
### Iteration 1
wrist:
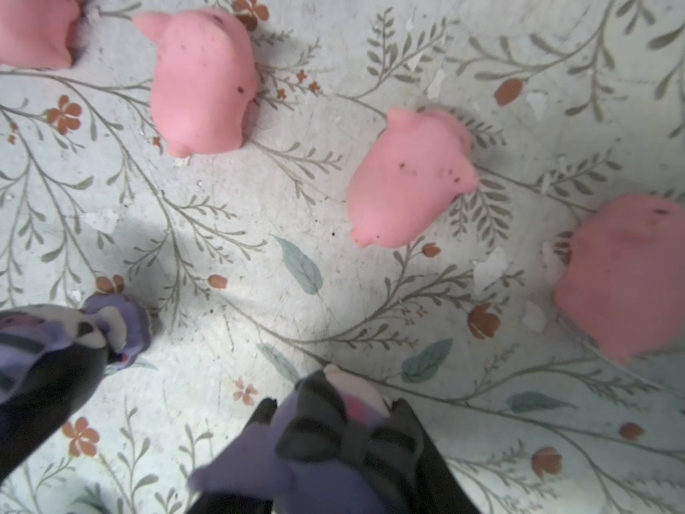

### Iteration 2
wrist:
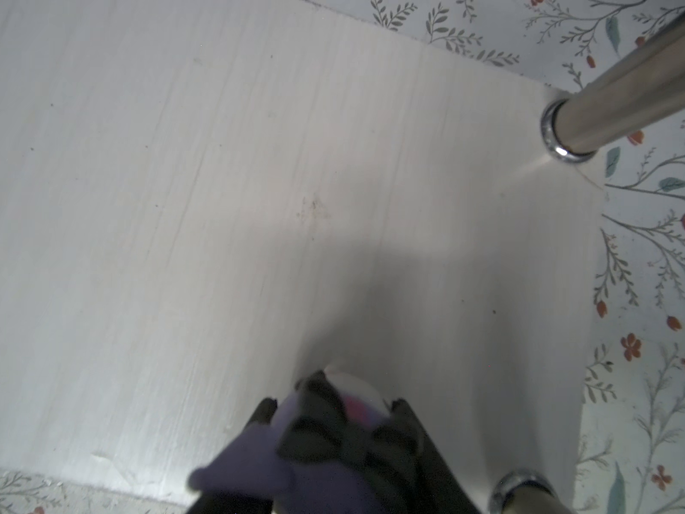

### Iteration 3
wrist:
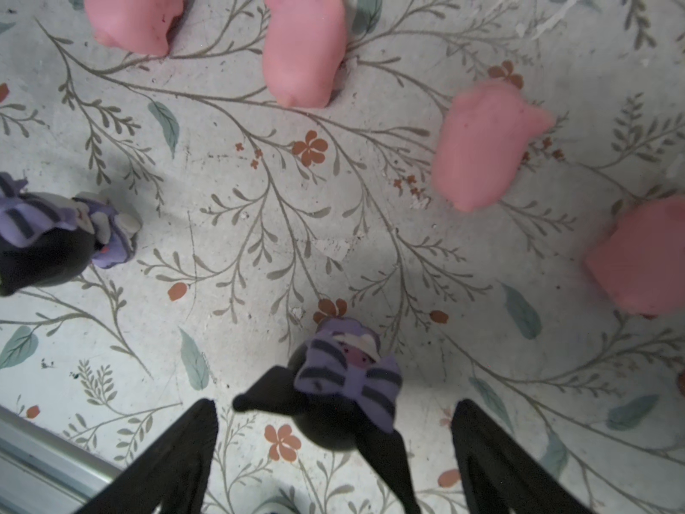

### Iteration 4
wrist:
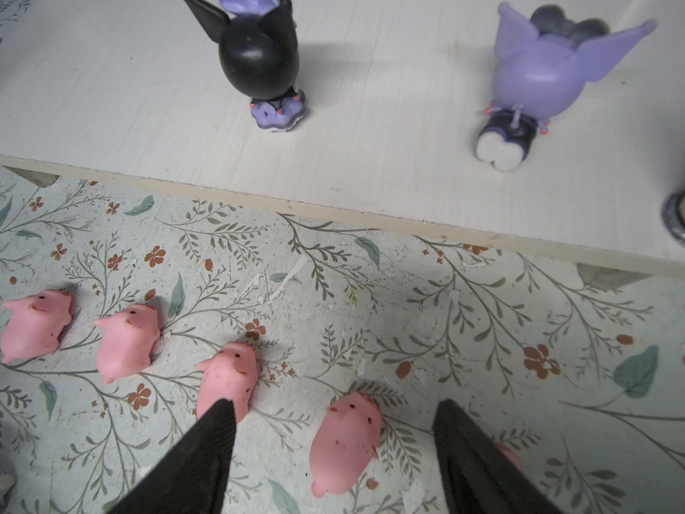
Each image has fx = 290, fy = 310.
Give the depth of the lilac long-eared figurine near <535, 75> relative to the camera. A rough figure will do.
120mm
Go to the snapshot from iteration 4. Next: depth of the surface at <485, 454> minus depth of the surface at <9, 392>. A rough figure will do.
-137mm
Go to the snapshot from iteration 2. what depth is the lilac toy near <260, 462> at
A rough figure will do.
61mm
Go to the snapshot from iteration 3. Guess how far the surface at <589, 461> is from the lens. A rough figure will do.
132mm
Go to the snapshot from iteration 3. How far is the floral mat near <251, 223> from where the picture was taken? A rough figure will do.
136mm
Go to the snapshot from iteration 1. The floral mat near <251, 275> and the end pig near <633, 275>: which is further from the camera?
The floral mat
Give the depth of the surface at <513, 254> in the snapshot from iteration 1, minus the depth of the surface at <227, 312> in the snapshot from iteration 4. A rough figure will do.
-97mm
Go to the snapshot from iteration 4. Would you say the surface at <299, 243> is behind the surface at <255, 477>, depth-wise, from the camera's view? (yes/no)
Yes
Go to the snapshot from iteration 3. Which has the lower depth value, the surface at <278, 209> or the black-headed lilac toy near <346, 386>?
The black-headed lilac toy near <346, 386>
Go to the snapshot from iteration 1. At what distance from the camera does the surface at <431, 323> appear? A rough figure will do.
114mm
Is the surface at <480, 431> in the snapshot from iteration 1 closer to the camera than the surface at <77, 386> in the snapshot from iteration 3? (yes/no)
Yes
